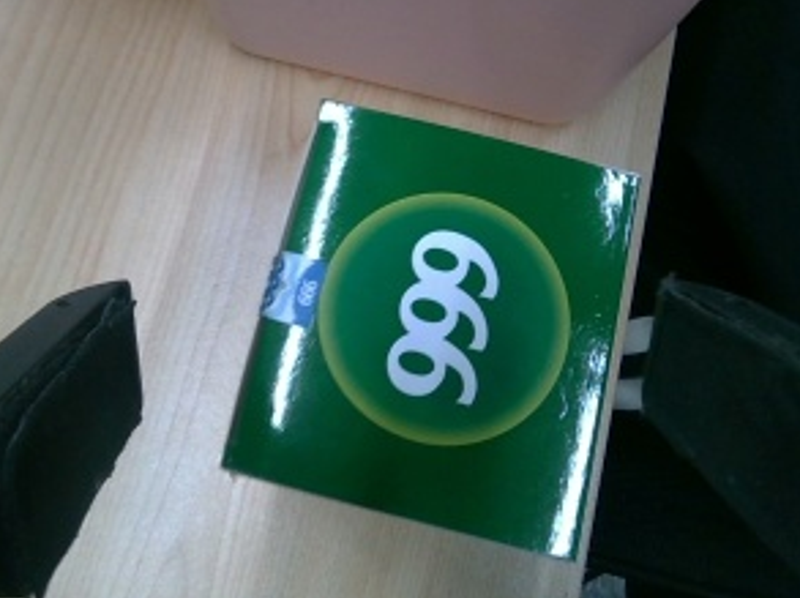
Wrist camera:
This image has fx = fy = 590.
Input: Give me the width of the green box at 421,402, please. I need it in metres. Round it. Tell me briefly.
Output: About 0.08 m.
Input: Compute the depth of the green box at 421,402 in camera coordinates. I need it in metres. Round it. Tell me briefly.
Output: Approximately 0.12 m.
